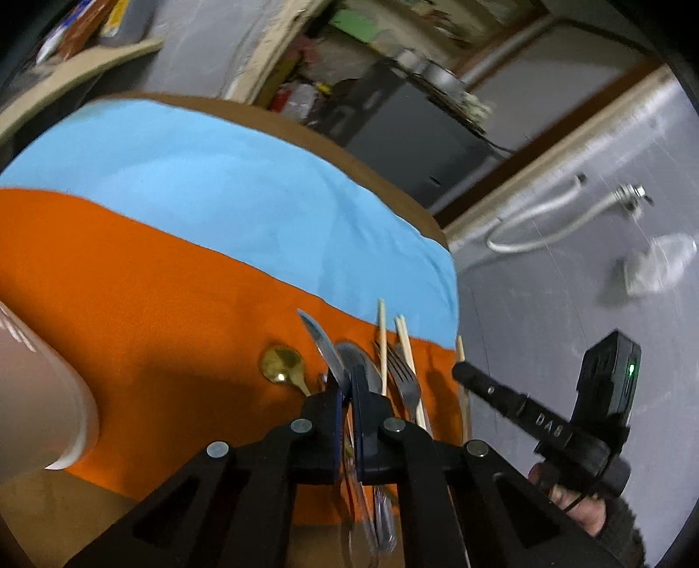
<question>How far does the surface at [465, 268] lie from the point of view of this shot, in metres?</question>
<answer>0.850m</answer>
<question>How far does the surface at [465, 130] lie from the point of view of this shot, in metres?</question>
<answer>0.770m</answer>
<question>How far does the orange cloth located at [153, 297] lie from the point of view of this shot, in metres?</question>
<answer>0.118m</answer>
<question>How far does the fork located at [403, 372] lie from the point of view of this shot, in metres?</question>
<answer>0.206m</answer>
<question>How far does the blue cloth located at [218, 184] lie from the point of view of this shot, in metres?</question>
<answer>0.166m</answer>
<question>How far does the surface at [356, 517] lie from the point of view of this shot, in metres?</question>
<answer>0.133m</answer>
